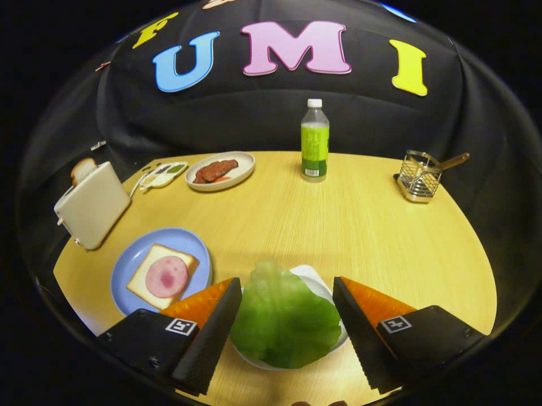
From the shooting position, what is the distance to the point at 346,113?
51.6 centimetres

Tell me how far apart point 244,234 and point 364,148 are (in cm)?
55.8

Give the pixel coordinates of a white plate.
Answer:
(243,166)

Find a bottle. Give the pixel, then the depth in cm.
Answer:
(314, 141), 35.5 cm

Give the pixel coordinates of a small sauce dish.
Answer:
(163, 173)

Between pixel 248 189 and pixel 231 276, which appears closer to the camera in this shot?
pixel 231 276

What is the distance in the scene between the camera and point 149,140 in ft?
2.367

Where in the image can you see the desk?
(352, 225)

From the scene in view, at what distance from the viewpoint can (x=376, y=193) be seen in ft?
1.229

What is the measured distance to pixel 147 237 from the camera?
0.276 m

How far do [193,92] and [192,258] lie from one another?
0.672 metres

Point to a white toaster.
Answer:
(92,206)

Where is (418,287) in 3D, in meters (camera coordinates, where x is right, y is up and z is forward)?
(0.211, -0.140, 0.176)

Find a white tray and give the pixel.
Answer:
[318, 281]

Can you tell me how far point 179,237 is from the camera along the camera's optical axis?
0.285m

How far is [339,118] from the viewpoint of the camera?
1.756 feet

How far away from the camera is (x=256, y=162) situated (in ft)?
1.819

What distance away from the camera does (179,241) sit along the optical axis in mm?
285

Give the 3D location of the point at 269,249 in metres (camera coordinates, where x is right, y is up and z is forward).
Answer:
(-0.003, -0.082, 0.276)

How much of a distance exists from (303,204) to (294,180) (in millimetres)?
106

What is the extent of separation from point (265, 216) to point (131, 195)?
46.2cm

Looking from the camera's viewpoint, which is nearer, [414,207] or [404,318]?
[404,318]

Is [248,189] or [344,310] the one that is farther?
[248,189]
